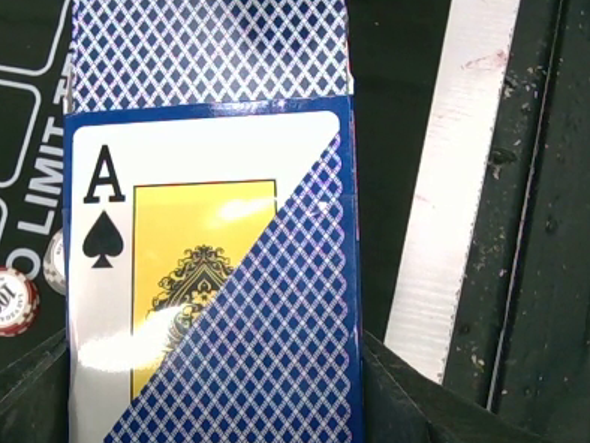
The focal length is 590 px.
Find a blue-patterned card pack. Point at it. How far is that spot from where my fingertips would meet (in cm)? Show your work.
Where the fingertips would meet: pixel (218, 346), depth ≈ 14.9 cm
Blue-patterned card pack: pixel (211, 231), depth ≈ 12.4 cm
Ahead = object depth − fingertip depth = 12.4 − 14.9 = -2.5 cm
Right of the fingertips ≈ 0.0 cm
Down from the fingertips ≈ -2.7 cm
Straight-line distance = √(ahead² + right² + down²) = √((-2.5)² + 0.0² + (-2.7)²) = 3.7 cm
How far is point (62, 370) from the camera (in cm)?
11.7
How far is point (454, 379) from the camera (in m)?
0.34
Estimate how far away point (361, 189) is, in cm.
35.6
